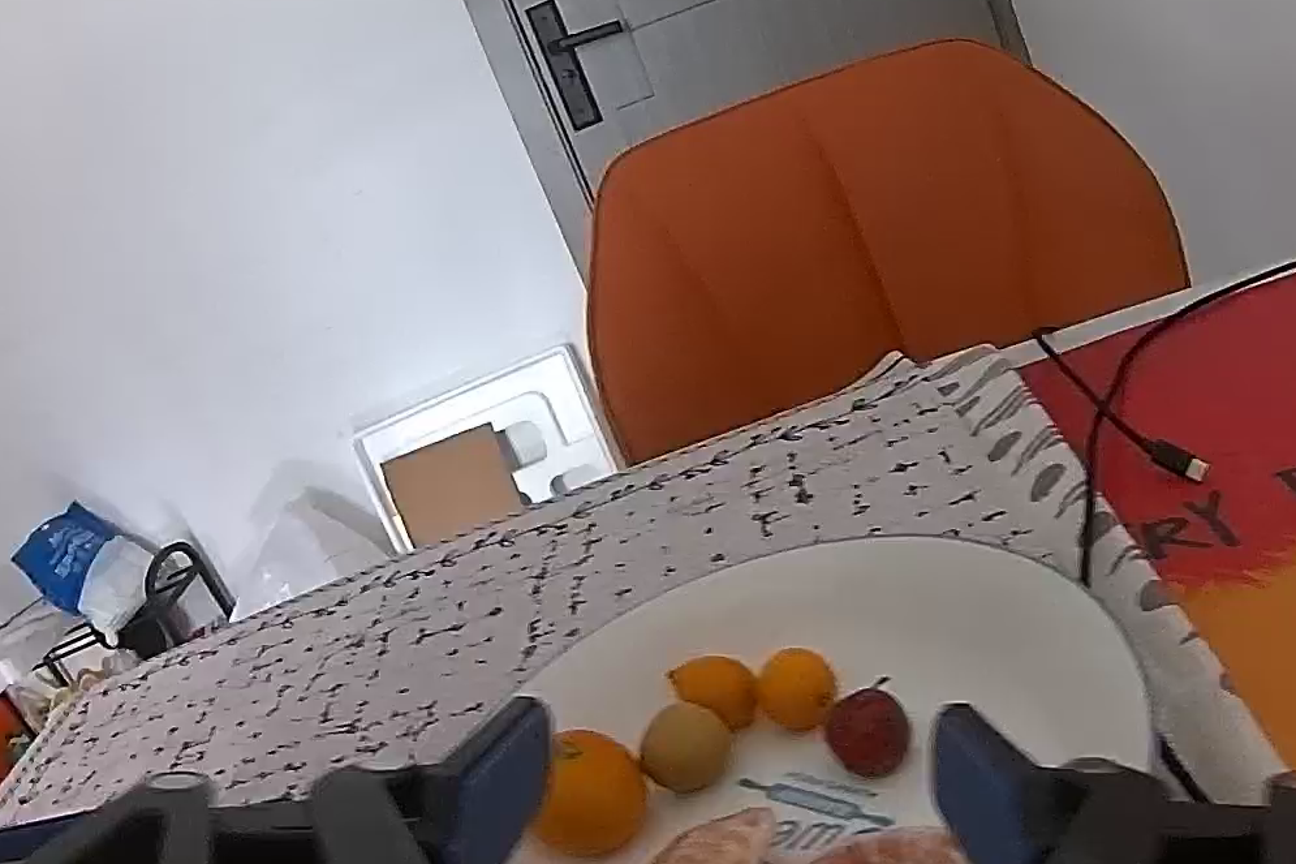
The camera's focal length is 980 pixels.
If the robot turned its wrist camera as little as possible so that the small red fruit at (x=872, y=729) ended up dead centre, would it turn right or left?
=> right
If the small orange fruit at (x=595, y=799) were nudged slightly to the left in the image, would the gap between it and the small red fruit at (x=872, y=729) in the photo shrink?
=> no
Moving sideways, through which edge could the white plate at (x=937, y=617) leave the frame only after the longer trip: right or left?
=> left
